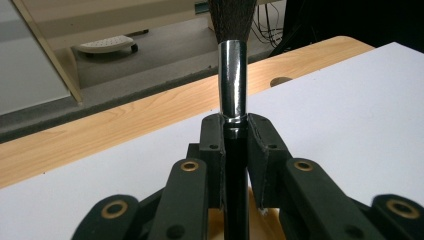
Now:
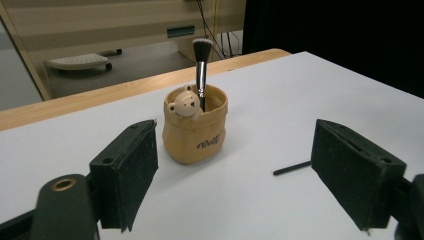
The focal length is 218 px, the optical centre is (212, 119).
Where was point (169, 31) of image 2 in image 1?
[197, 6]
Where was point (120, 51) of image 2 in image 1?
[147, 31]
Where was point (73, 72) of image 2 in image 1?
[99, 55]
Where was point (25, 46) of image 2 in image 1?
[43, 33]
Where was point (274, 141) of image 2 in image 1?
out of view
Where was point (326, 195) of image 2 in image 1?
out of view
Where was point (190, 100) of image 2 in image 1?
out of view
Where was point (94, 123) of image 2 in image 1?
[54, 204]
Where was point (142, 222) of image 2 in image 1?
out of view
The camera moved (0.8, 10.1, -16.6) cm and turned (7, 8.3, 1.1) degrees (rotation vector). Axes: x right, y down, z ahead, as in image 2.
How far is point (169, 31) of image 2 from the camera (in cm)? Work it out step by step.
Same point in image 1: (197, 6)
Lens distortion: small
Corrected for the turn = (197, 6) rotated by (-7, -8.3, -1.1) degrees = (165, 37)
Parallax in y = 37 - 31 = 6 px, too small to triangulate
Depth ≈ 146.6 cm
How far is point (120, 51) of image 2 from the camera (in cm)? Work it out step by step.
Same point in image 1: (147, 31)
Lens distortion: small
Corrected for the turn = (147, 31) rotated by (-7, -8.3, -1.1) degrees = (113, 58)
Parallax in x = 113 - 120 = -7 px, too small to triangulate
Depth ≈ 204.9 cm
